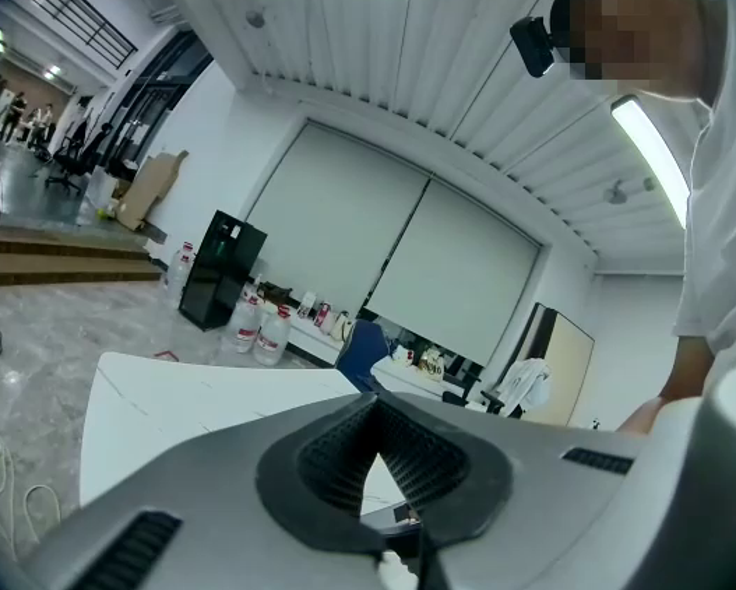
**Is it pixel (281,239) or pixel (361,371) that's closer to the camera?**
Pixel (361,371).

**Roughly how far is pixel (281,239) from pixel (419,336) in the actual scene?**
2.13m.

**Where along the depth axis is pixel (548,376), counting from the camera?**
1.55m.

**For the log: distance between pixel (361,371) and pixel (260,221)?**
2.19m.

